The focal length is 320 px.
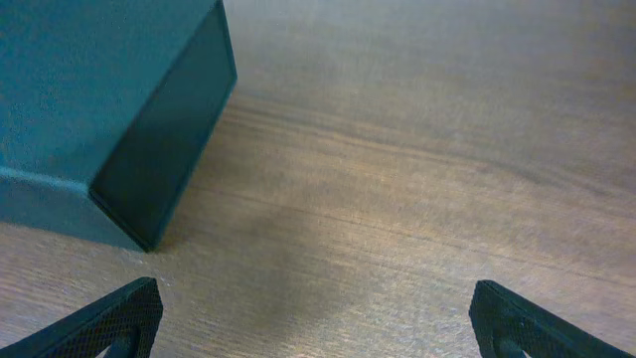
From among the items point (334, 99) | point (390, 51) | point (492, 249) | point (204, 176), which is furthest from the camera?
point (390, 51)

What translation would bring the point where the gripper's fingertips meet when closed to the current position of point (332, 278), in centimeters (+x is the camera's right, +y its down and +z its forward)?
(1.2, 3.2, 12.0)

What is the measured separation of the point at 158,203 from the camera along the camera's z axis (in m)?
0.214

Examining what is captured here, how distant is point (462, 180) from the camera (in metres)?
0.262

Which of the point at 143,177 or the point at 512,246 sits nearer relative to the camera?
the point at 143,177

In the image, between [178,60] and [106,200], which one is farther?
[178,60]

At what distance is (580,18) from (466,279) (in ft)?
1.342

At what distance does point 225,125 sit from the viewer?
0.936ft

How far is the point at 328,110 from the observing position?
0.300m

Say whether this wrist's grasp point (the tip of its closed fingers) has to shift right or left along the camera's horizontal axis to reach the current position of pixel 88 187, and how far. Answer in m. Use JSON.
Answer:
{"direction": "left", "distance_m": 0.109}

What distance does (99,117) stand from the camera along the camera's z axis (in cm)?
17.7

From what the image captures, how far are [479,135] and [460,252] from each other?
118 mm

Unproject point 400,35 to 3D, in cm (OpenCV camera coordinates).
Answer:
(10.0, -16.6, 37.3)

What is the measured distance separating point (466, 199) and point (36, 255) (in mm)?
312

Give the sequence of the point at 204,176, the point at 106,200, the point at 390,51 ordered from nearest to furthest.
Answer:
the point at 106,200 → the point at 204,176 → the point at 390,51

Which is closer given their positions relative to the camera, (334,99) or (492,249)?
(492,249)

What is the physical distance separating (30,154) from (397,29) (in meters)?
0.365

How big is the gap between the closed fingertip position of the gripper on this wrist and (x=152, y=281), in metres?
0.047

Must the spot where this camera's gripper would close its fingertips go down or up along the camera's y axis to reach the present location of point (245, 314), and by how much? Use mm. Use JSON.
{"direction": "down", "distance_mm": 51}

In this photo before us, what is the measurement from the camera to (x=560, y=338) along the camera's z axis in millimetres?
62

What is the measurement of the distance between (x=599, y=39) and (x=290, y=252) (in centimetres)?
44.9

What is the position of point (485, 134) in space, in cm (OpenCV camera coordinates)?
(15.4, -3.9, 29.1)

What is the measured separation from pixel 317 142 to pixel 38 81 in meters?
0.191

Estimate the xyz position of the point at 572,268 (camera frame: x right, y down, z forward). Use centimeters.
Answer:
(18.1, 6.3, 22.4)

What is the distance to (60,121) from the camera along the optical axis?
17.4 centimetres

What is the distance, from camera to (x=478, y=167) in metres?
0.270

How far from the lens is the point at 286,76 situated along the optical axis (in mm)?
325
